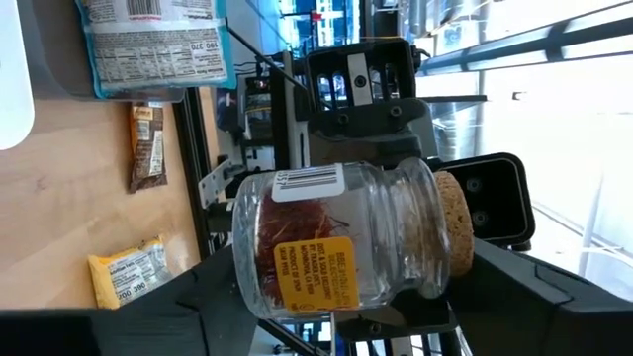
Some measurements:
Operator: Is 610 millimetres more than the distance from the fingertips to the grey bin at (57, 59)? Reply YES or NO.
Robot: YES
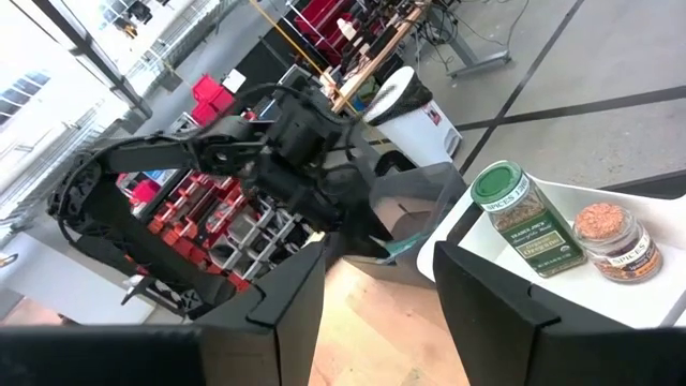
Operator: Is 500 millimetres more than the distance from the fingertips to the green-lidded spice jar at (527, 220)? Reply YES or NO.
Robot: YES
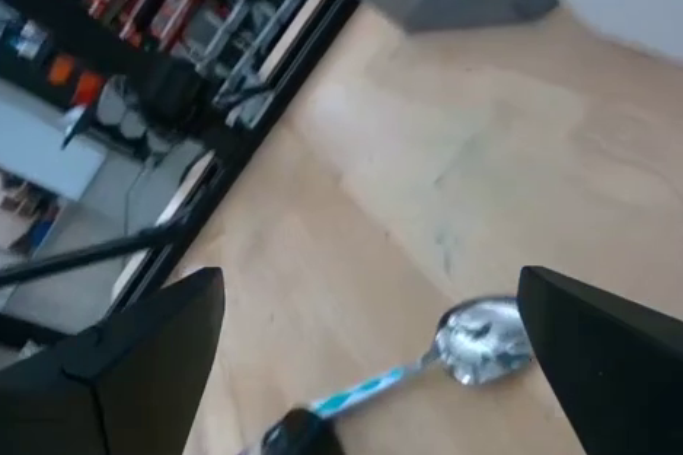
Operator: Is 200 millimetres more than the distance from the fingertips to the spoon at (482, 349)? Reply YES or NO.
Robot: YES
